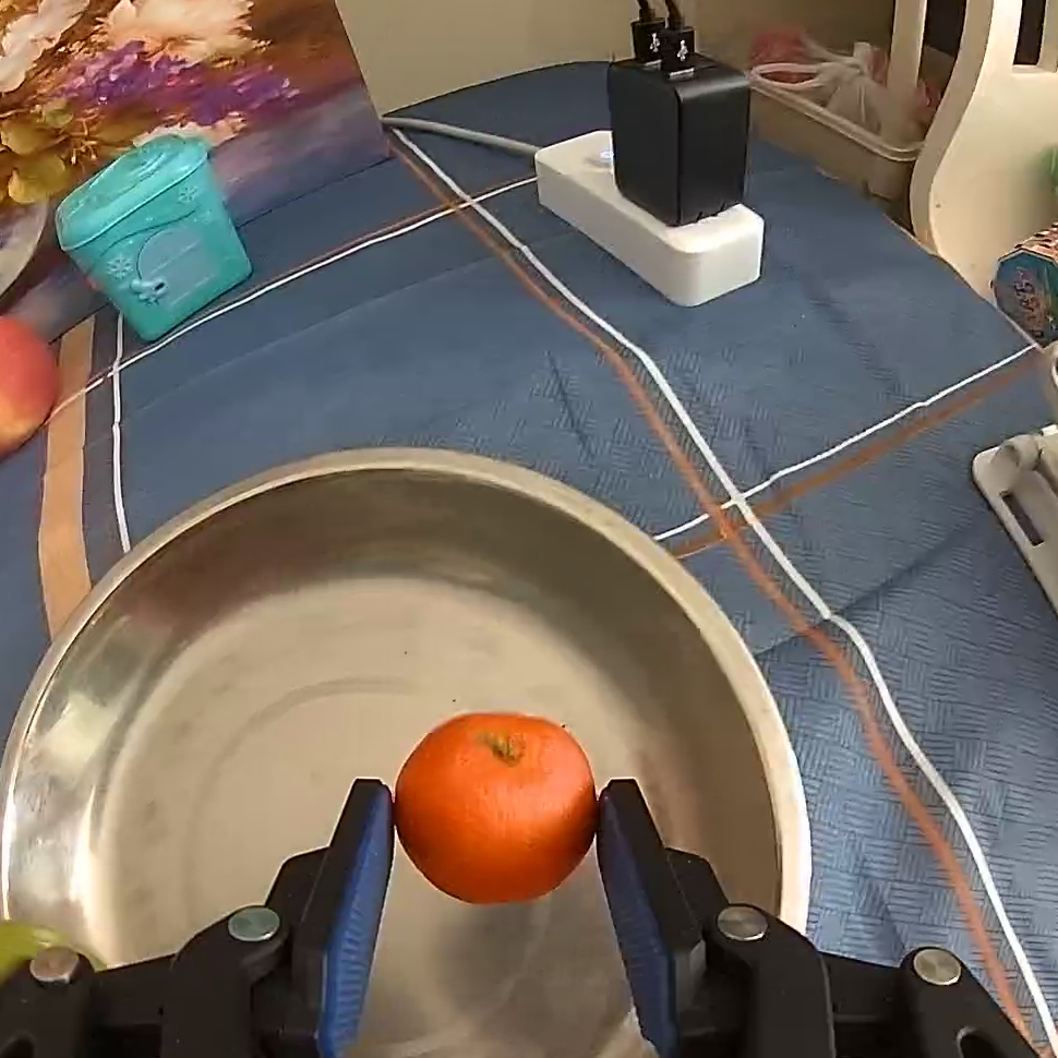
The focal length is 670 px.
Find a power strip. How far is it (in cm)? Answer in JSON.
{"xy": [694, 264], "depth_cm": 22.6}
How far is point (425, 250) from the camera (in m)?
0.282
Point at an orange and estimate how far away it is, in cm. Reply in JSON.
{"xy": [493, 795], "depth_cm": 11.1}
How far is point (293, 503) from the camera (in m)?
0.200
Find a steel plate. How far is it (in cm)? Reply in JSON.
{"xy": [269, 652], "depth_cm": 21.0}
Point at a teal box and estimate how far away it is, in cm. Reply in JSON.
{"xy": [148, 229], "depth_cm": 24.6}
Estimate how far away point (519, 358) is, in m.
0.233
